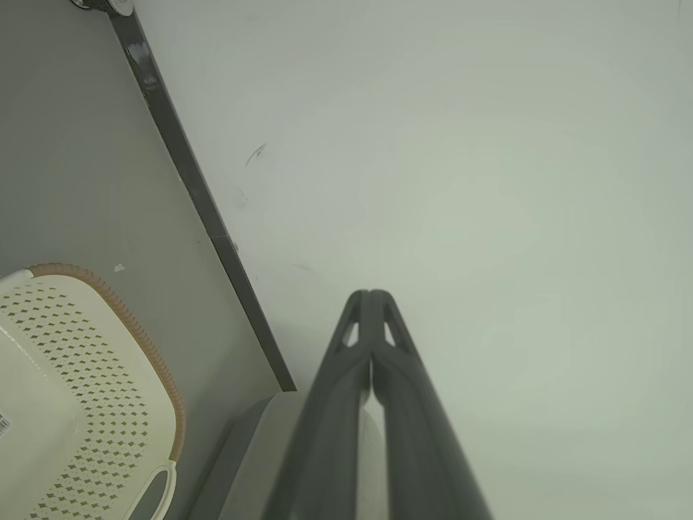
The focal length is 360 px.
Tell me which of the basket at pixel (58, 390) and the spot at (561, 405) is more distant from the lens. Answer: The spot at (561, 405), I'd say.
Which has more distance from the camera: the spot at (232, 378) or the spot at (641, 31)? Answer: The farther one is the spot at (232, 378).
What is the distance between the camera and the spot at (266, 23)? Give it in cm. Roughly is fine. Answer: It's roughly 54 centimeters from the lens.
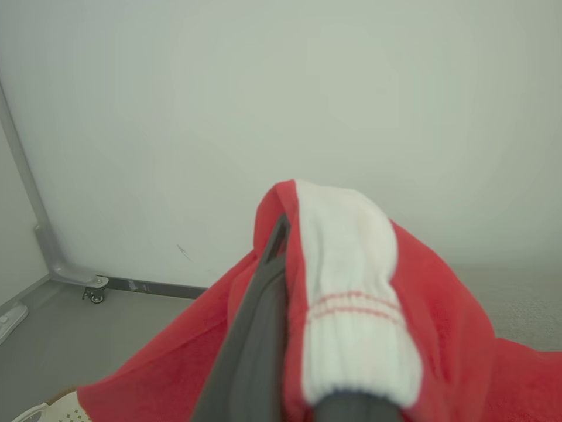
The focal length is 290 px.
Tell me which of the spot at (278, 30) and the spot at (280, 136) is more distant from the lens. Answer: The spot at (280, 136), I'd say.
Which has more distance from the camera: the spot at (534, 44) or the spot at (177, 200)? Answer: The farther one is the spot at (177, 200).
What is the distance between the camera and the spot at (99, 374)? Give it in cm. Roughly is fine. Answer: It's roughly 64 centimeters from the lens.
